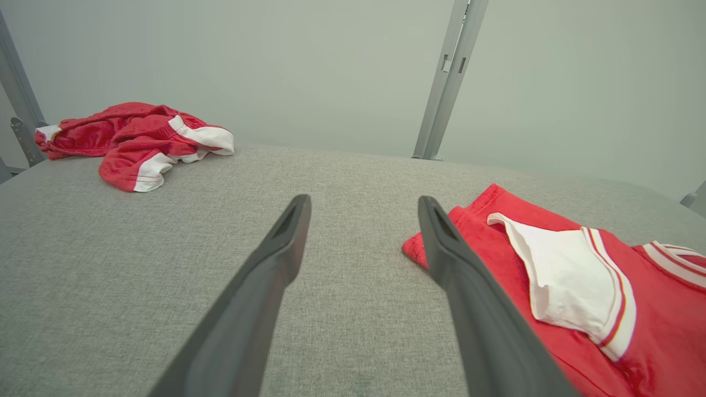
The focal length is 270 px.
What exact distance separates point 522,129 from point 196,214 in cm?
80.4

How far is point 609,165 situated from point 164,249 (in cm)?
113.3

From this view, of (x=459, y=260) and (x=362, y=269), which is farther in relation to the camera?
(x=362, y=269)

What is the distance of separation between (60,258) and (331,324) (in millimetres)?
217

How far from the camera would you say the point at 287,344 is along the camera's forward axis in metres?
0.171

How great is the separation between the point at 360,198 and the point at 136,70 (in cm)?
64.5

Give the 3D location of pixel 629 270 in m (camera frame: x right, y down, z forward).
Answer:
(0.255, 0.074, 0.234)

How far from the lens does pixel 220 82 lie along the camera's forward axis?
2.046 feet

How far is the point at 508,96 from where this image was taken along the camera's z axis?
68.3cm

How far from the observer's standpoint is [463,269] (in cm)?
7.4

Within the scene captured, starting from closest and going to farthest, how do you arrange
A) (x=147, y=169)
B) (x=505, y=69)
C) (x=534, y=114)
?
1. (x=147, y=169)
2. (x=505, y=69)
3. (x=534, y=114)

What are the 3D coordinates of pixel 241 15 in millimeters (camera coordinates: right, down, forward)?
(-231, -365, 553)

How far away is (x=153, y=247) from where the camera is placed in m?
0.217

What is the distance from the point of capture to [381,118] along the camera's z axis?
69.3 cm

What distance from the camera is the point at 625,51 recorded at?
627 millimetres

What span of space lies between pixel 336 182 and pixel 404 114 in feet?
1.413

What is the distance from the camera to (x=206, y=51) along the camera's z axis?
23.05 inches

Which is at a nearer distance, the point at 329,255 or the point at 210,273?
the point at 210,273

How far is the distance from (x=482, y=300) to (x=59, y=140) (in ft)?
1.572

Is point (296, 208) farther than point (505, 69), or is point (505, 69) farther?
point (505, 69)

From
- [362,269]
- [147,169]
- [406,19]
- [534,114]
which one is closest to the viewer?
[362,269]

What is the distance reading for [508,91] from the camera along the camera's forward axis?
675 millimetres

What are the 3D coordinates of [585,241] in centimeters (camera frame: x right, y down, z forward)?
(24.2, 5.3, 27.0)
